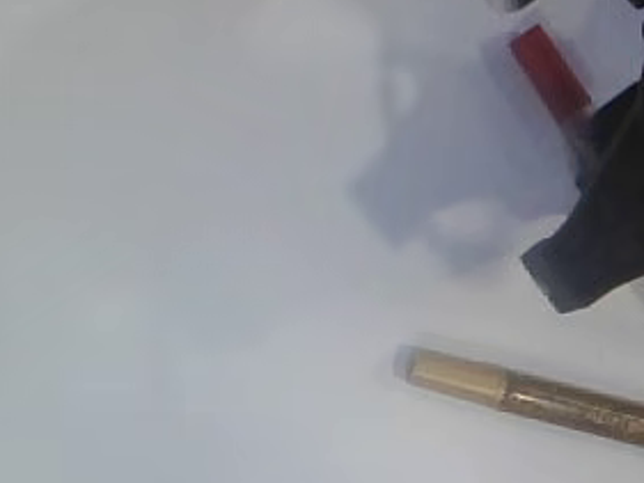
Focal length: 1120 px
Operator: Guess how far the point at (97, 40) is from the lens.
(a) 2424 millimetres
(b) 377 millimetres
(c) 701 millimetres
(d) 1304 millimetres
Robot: b
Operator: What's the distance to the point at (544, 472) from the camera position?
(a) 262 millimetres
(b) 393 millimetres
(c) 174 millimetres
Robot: b
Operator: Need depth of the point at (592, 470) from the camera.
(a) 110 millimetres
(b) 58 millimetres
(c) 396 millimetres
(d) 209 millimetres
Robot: c
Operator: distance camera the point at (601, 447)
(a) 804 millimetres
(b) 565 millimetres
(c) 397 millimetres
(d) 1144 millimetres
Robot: c
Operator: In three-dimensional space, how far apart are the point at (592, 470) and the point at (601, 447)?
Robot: 9 millimetres
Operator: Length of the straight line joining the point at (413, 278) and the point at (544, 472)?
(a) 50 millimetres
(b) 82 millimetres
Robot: b
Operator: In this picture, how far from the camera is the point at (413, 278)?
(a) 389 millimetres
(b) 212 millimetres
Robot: a
